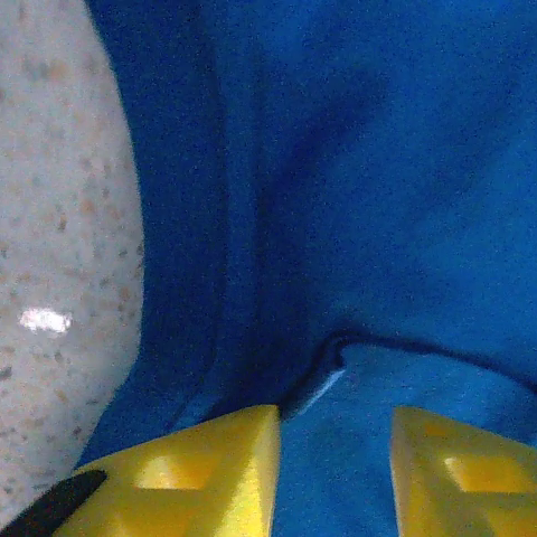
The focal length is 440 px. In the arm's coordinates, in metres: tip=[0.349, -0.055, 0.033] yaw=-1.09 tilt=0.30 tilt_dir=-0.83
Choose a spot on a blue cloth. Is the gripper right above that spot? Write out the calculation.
Blue cloth: at (436, 189)
Spot straight below the gripper: (318, 387)
Gap right in the picture: about 0.029 m
Gap up in the picture: about 0.046 m
Picture right, in the arm's axes = (cos(yaw), sin(yaw)) = (cos(-1.09), sin(-1.09)) = (0.462, -0.887)
Picture up, in the arm's axes = (-sin(yaw), cos(yaw)) = (0.887, 0.462)
Move = gap right * picture right + gap up * picture up = 0.029 * (0.462, -0.887) + 0.046 * (0.887, 0.462) = (0.054, -0.004) m
New position = tip + move = (0.349, -0.055) + (0.054, -0.004) = (0.403, -0.059) m
Length of the move = sqrt(0.054^2 + (-0.004)^2) = 0.054 m
Lined up (within 0.02 m)? 0.054 >= 0.02, so no
